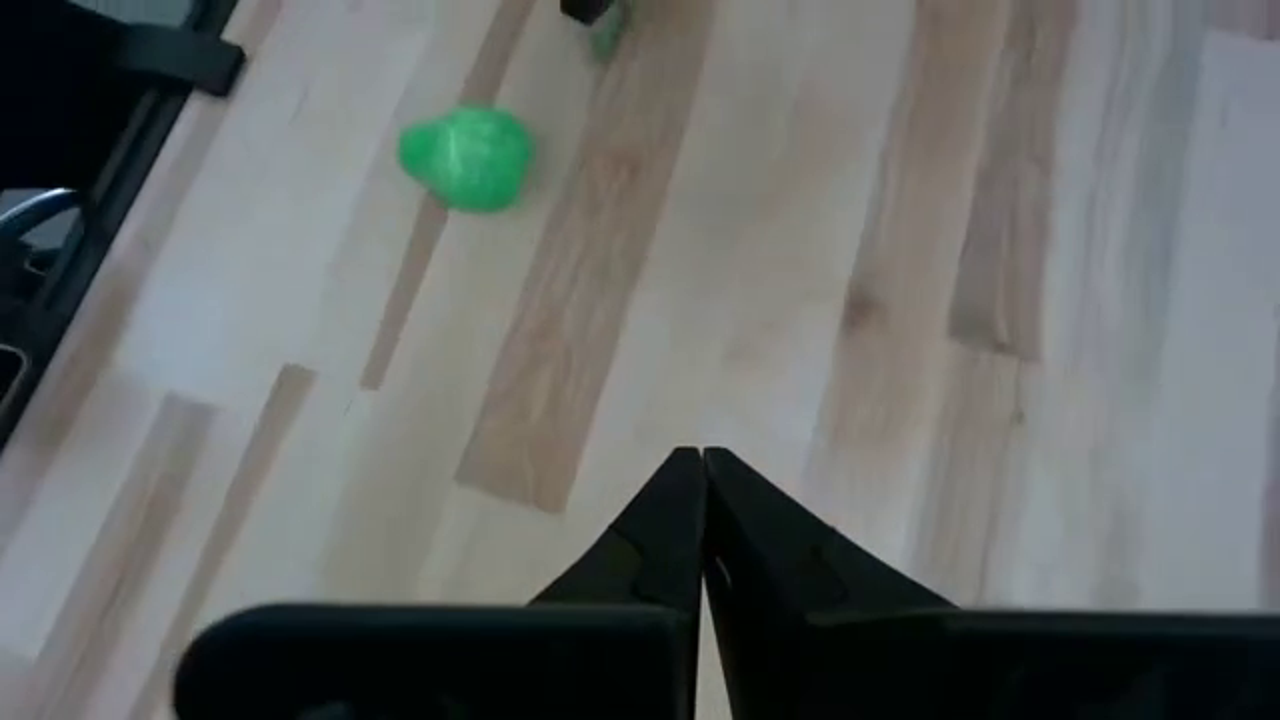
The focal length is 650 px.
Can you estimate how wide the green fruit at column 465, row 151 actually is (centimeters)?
approx. 5.5 cm
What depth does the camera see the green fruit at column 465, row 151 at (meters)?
approx. 0.272 m
